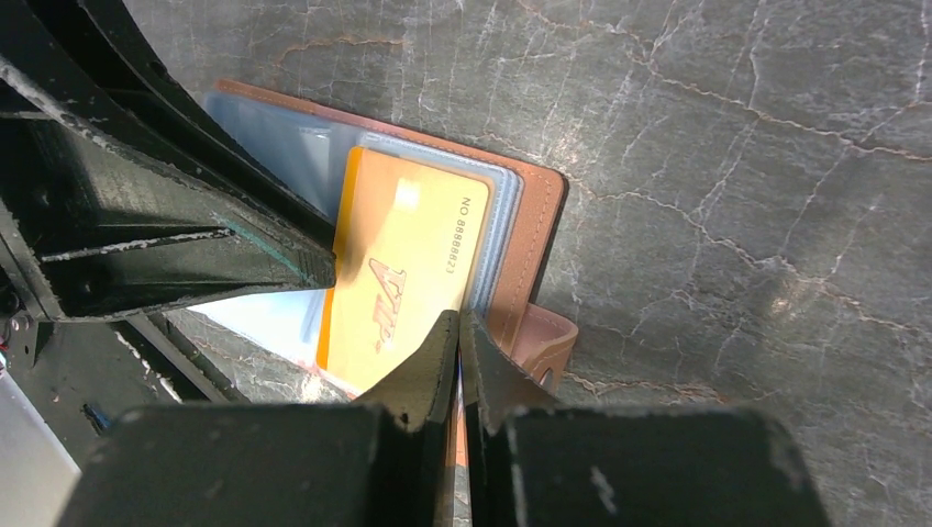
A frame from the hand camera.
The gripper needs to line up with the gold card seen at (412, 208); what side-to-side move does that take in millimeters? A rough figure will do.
Left: 16 millimetres

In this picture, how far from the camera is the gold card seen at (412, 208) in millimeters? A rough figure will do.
156 millimetres

